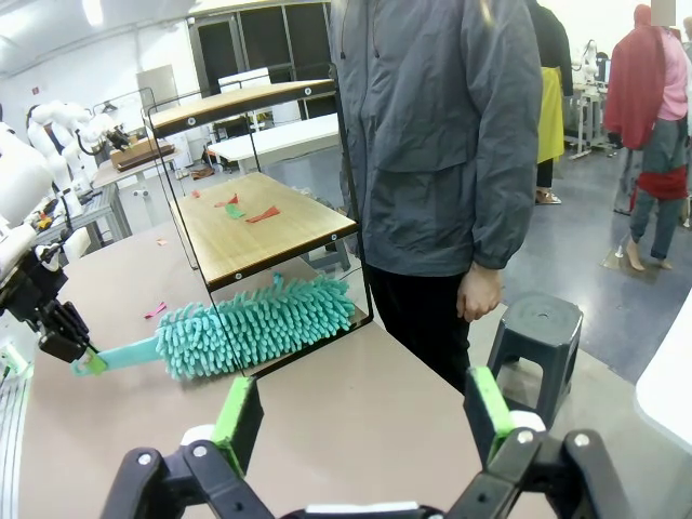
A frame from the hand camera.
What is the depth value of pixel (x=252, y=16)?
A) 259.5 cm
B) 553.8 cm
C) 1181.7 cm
B
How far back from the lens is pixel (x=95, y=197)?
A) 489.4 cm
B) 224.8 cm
B
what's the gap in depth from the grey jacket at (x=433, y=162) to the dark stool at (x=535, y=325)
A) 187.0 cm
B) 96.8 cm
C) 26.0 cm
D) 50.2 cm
D
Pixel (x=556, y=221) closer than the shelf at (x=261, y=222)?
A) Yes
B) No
B
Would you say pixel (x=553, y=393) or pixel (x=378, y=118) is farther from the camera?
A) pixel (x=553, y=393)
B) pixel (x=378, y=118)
A
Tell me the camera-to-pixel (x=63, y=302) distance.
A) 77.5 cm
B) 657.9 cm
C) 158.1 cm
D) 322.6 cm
A
